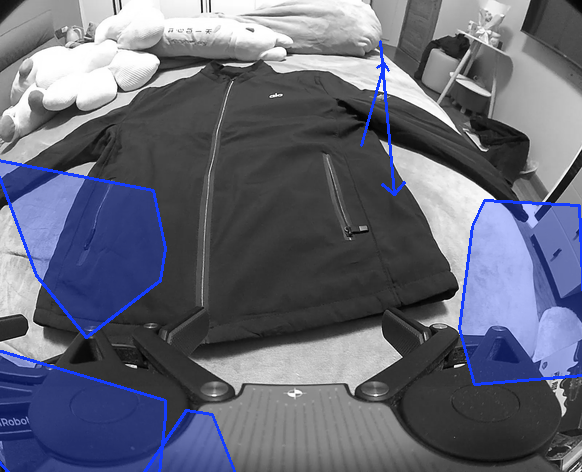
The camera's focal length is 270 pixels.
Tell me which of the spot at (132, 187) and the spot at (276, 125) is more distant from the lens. the spot at (276, 125)
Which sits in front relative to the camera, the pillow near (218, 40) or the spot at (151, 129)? the spot at (151, 129)
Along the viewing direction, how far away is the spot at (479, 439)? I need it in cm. 3.3 cm
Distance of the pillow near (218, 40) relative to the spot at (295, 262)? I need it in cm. 78.8 cm
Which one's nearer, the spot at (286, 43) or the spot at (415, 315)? the spot at (415, 315)
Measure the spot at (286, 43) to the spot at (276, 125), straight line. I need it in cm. 54.6 cm
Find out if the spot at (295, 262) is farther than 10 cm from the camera yes
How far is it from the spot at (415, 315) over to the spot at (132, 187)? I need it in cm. 41.6 cm
